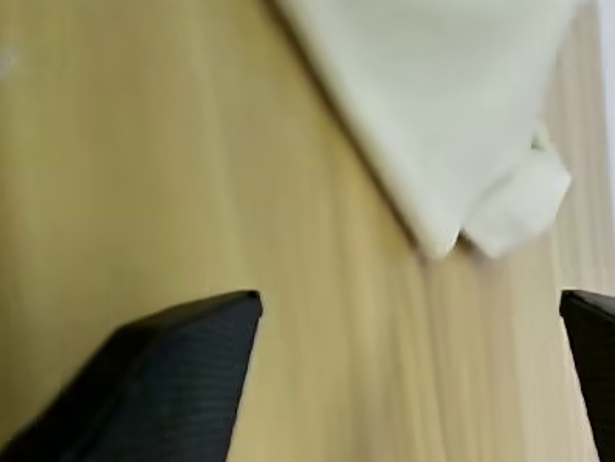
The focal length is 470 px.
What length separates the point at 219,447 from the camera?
82 millimetres

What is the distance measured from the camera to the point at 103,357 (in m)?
0.066

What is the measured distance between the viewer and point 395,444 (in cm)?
17.8

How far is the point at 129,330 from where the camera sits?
7.2 centimetres
